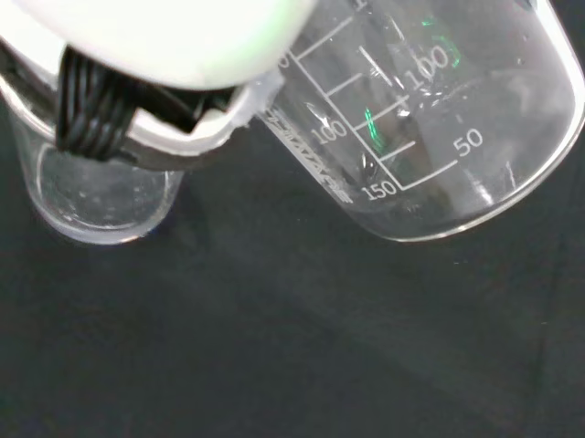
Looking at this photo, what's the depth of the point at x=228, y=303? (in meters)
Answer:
Looks like 0.264 meters.
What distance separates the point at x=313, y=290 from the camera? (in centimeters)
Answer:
It's 28.1 centimeters away.
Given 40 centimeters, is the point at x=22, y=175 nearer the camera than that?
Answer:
yep
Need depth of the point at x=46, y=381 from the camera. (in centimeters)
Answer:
Roughly 22.9 centimeters.
